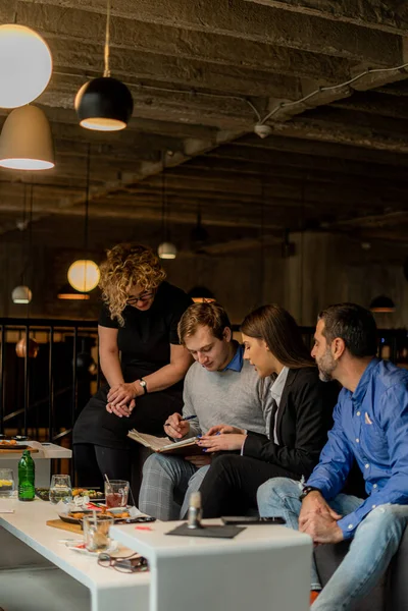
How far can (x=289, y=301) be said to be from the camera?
15898 millimetres

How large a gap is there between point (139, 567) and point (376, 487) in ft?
3.81

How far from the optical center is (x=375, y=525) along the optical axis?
3004 millimetres

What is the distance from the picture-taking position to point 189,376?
179 inches

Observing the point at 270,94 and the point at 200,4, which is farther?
the point at 270,94

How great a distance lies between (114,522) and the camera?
2.93 meters

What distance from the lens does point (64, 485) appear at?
3.62 m

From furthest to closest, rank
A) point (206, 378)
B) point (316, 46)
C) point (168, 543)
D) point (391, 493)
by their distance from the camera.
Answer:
point (316, 46)
point (206, 378)
point (391, 493)
point (168, 543)

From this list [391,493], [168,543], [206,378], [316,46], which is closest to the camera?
[168,543]

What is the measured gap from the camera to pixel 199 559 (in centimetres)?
229

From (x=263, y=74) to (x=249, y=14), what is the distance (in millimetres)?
1358

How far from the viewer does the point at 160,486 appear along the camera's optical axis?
4.26 metres

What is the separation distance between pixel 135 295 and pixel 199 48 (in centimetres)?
175

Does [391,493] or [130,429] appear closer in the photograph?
[391,493]

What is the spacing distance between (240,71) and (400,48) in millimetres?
1147

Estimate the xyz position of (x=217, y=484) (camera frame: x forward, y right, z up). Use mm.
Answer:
(3703, 55, -711)

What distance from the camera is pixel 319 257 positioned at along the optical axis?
49.8ft

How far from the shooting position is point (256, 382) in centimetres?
425

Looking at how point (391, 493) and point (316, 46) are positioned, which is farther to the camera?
point (316, 46)

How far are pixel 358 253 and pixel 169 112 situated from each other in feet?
29.8

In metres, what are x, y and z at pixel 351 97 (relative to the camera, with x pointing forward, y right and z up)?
(6.98, 1.10, 1.56)

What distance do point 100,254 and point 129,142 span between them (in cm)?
711

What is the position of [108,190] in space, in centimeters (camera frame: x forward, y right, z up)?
(1089, -111, 134)
